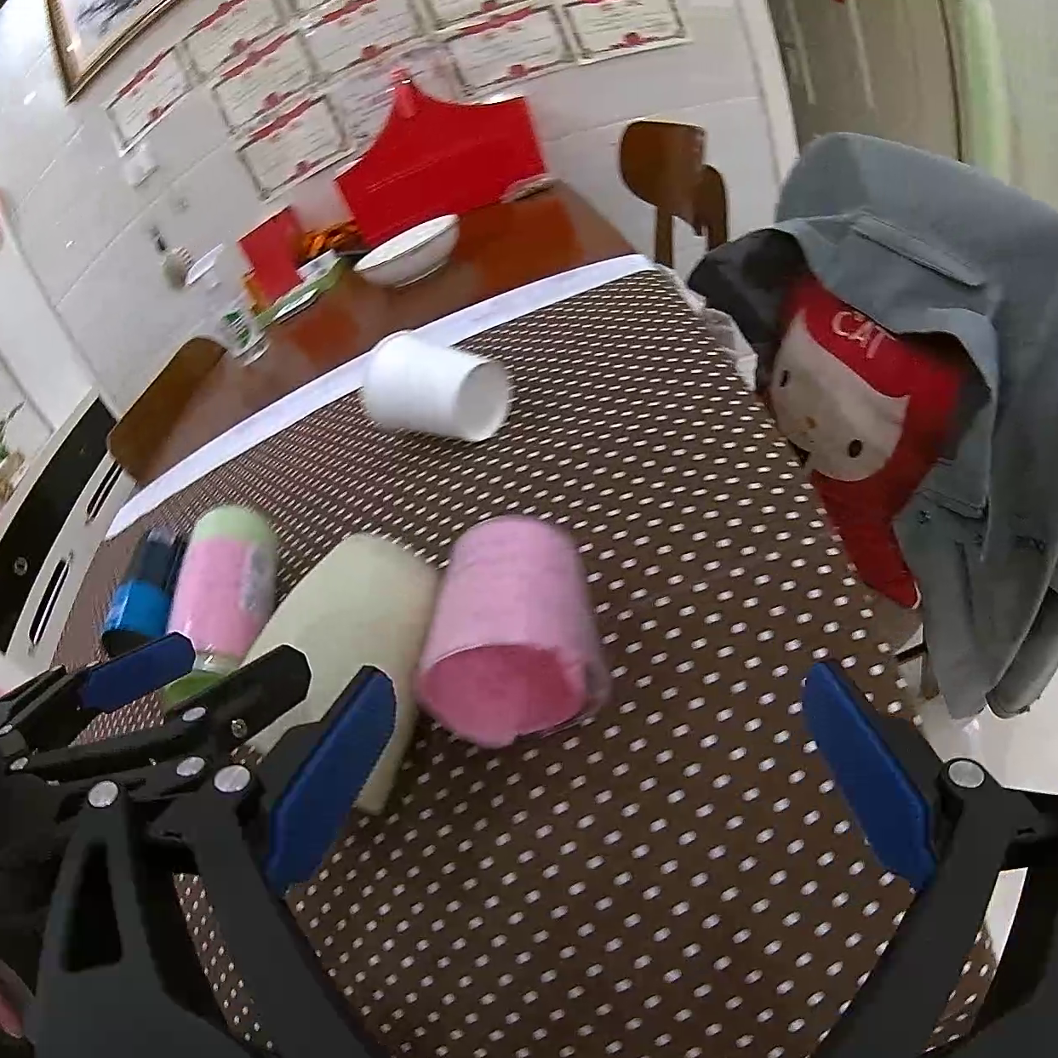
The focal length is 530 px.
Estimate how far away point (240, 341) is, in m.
0.711
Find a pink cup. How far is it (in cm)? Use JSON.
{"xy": [512, 662], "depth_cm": 17.3}
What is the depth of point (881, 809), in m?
0.072
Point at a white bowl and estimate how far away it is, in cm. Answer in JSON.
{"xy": [418, 251], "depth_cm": 62.5}
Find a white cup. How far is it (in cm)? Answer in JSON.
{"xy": [418, 386], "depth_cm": 31.5}
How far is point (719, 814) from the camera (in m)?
0.161
